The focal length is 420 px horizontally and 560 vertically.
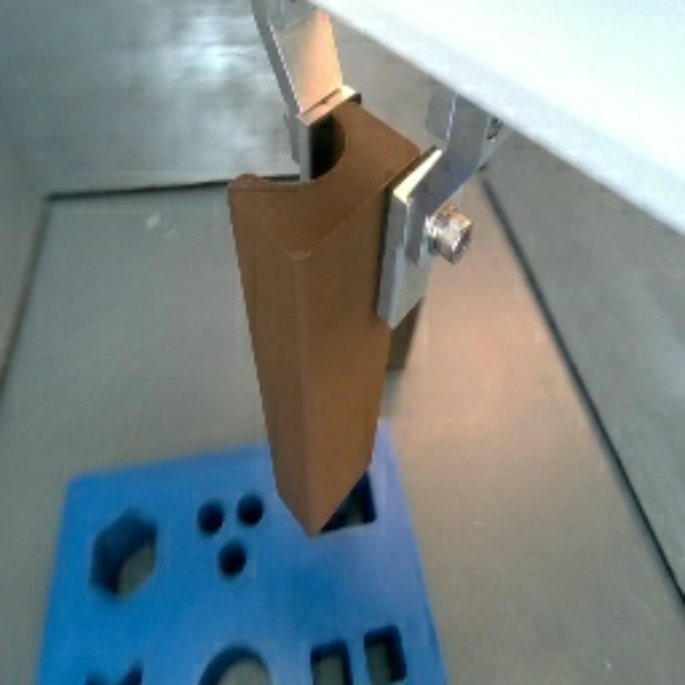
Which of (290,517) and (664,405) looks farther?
(664,405)

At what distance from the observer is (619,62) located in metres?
0.062

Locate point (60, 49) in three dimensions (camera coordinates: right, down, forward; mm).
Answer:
(-303, -246, 459)

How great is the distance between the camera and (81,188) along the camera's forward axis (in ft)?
1.622

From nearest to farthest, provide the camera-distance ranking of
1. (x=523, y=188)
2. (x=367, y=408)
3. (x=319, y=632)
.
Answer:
1. (x=367, y=408)
2. (x=319, y=632)
3. (x=523, y=188)

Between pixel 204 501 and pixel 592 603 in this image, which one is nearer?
pixel 204 501

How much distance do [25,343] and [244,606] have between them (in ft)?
0.985

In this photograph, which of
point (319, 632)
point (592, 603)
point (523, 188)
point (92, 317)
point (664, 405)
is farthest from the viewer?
point (523, 188)

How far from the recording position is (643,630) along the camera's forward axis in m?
0.314

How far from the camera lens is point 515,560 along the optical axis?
332 millimetres

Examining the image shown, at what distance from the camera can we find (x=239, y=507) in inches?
11.41

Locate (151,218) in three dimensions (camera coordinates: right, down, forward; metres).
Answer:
(-0.214, -0.112, 0.487)

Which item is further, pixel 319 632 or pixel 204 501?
pixel 204 501

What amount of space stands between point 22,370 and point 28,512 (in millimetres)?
110

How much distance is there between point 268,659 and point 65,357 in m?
0.290

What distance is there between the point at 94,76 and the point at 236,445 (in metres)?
0.366

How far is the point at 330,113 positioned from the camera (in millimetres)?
138

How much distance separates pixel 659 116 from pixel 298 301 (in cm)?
8.2

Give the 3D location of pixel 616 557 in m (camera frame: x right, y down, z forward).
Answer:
(0.230, 0.130, 0.338)

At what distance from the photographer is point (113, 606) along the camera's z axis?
0.829 ft

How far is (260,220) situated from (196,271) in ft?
1.194

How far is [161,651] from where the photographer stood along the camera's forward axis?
0.243 meters

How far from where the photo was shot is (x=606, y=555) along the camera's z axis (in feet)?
1.110
